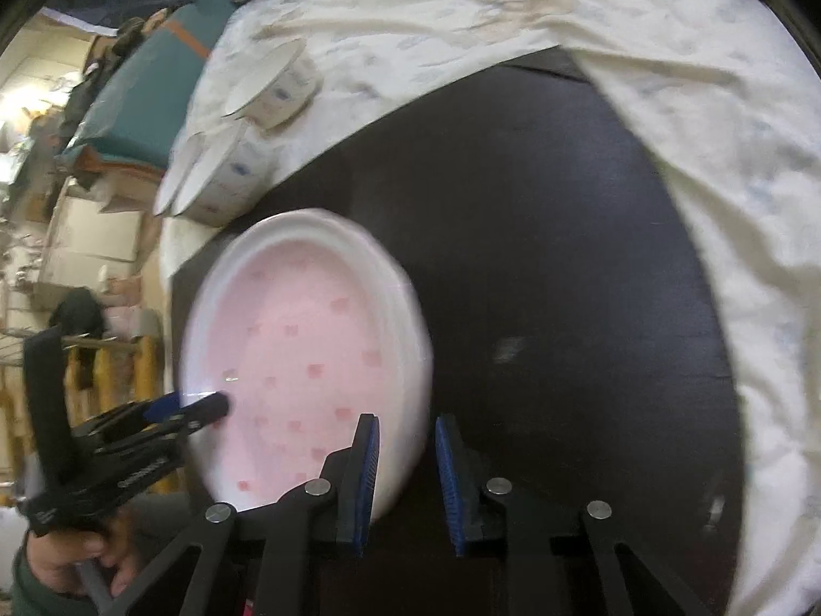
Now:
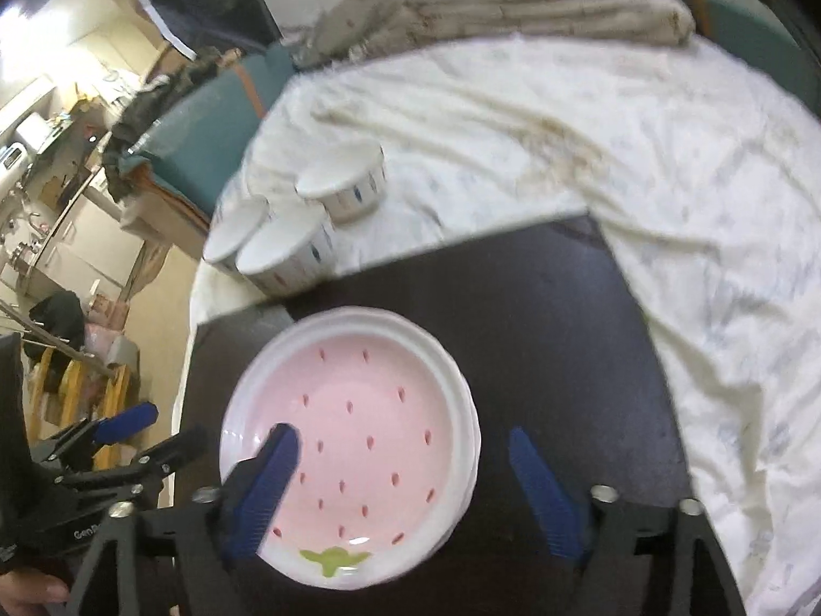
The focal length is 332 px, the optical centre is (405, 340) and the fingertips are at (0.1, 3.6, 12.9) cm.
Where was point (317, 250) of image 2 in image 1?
[243, 165]
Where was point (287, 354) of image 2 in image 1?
[226, 285]
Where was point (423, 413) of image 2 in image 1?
[365, 329]
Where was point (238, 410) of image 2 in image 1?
[196, 356]
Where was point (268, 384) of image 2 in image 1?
[217, 322]
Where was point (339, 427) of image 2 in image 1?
[286, 358]
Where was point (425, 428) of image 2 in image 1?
[369, 345]
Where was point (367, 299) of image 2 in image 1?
[308, 201]
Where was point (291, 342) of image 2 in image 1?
[228, 270]
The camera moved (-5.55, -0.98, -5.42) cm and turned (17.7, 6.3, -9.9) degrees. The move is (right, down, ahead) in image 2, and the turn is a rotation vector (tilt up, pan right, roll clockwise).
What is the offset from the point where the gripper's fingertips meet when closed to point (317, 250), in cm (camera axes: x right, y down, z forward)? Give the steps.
Same point in image 1: (243, 165)
Lens distortion: too large to triangulate
Depth by eye ≈ 29.7 cm
Right of the camera ≈ -8.3 cm
Down from the camera ≈ -8.5 cm
From the fingertips = (right, down, depth) - fingertips = (-8.3, -8.5, 29.7) - (0.1, 3.6, 12.9) = (-8.4, -12.1, 16.8) cm
Between the fingers? no
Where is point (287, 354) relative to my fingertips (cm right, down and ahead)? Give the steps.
Same point in image 1: (226, 285)
Lens distortion: too large to triangulate
Depth by eye ≈ 25.9 cm
Right of the camera ≈ -9.6 cm
Down from the camera ≈ 1.2 cm
From the fingertips = (right, down, depth) - fingertips = (-9.6, 1.2, 25.9) - (0.1, 3.6, 12.9) = (-9.7, -2.4, 13.0) cm
Between the fingers? no
